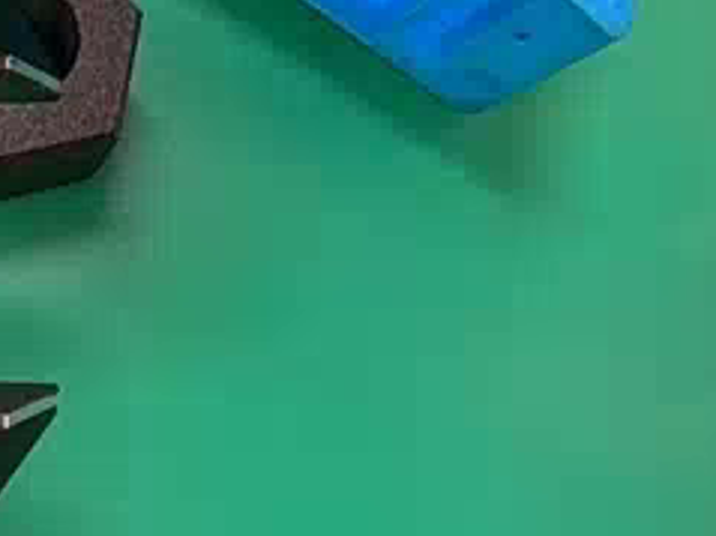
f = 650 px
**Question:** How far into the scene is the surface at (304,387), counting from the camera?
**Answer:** Close to 291 mm.

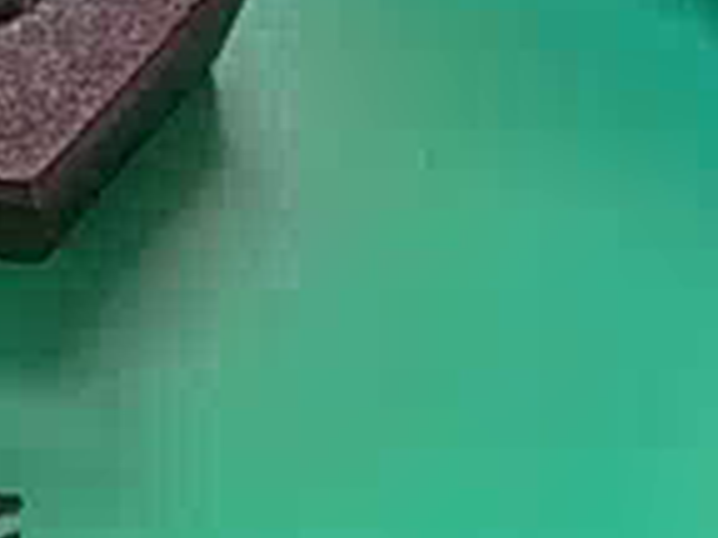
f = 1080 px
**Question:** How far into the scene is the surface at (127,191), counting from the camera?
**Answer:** Close to 205 mm.

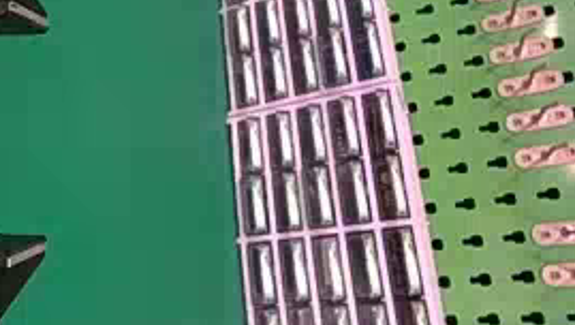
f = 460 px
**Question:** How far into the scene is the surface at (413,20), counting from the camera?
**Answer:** Close to 722 mm.

